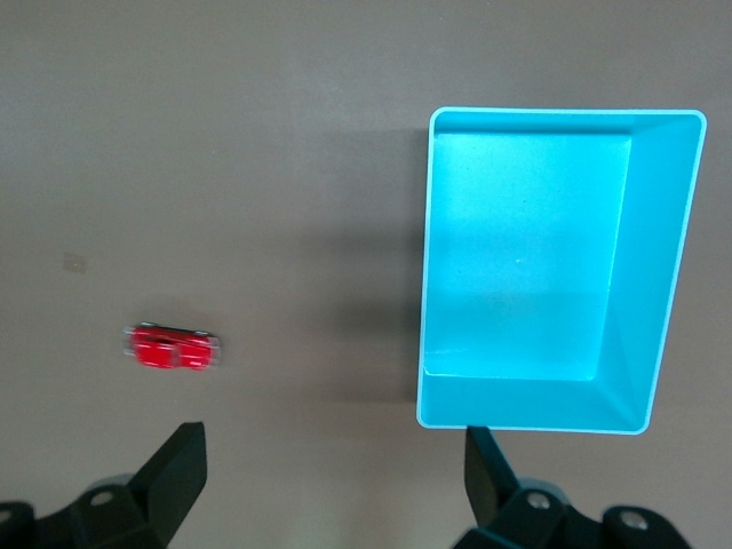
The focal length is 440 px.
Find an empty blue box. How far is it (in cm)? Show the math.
Location: (646, 343)
Edge pixels: (424, 263), (677, 274)
Span in the image = sqrt((677 - 424)**2 + (274 - 263)**2) = 253 px
Actual span ~ 25.2 cm
Depth = focal length * actual span / span in the image = 440 * 25.2 / 253 = 43.8 cm
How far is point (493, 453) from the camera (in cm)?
12.6
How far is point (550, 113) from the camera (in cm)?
39.0
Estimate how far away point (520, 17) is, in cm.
45.5
